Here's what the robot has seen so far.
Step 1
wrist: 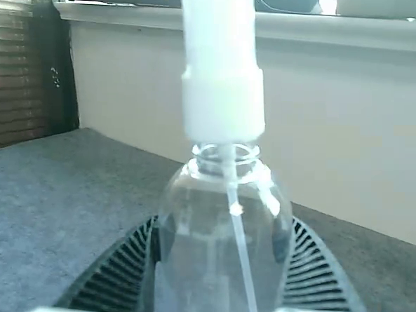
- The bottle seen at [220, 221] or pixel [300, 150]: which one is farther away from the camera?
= pixel [300, 150]
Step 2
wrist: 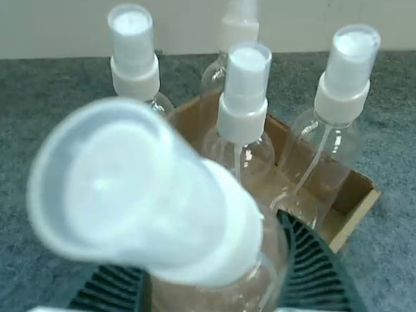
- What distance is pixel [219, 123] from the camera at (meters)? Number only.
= 0.154
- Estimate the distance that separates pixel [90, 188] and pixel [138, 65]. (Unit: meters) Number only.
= 0.092
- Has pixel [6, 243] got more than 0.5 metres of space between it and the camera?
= no
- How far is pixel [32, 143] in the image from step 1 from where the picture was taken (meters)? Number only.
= 0.655
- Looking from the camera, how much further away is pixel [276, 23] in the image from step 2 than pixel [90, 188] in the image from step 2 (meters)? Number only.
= 0.299
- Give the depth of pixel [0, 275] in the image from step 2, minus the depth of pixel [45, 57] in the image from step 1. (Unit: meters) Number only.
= -0.484
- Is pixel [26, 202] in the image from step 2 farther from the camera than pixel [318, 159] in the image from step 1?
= no
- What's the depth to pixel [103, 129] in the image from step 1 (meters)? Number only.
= 0.722
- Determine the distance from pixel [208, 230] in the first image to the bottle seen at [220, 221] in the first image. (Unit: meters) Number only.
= 0.005
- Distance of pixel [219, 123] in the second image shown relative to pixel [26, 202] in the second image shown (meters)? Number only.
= 0.180
